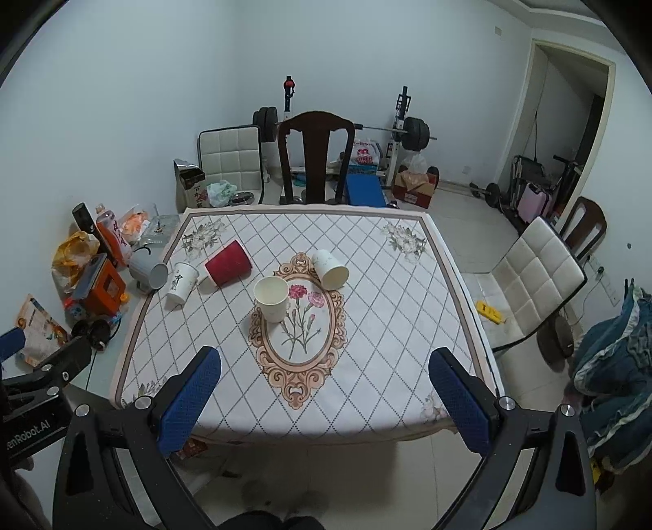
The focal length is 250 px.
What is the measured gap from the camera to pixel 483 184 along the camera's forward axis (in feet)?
8.714

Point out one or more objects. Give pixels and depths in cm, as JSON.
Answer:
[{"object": "red cup", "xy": [227, 267], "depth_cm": 59.3}, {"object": "white printed cup", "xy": [182, 286], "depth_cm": 55.6}, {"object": "patterned tablecloth", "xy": [387, 326], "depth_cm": 57.2}, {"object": "cream cup", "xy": [272, 299], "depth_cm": 50.9}]

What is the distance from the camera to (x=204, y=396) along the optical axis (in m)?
0.095

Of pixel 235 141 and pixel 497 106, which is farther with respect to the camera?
pixel 497 106

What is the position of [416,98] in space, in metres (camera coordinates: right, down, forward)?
(0.907, -1.754, 1.898)

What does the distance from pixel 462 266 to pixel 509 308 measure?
2.897ft

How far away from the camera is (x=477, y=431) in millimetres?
64

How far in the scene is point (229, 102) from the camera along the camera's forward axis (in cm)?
165.0

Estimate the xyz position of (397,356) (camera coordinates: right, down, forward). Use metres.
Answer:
(0.162, 0.176, 0.522)

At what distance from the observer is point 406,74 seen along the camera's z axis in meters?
1.708

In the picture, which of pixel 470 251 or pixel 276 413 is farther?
pixel 470 251

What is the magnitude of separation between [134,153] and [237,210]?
21.93 inches

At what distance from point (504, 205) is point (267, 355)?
10.690 feet

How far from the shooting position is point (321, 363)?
50.7 centimetres

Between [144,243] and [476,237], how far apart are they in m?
2.550

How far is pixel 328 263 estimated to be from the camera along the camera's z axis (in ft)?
1.976

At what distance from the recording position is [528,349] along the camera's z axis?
1.286 metres

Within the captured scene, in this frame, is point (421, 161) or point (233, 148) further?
point (421, 161)
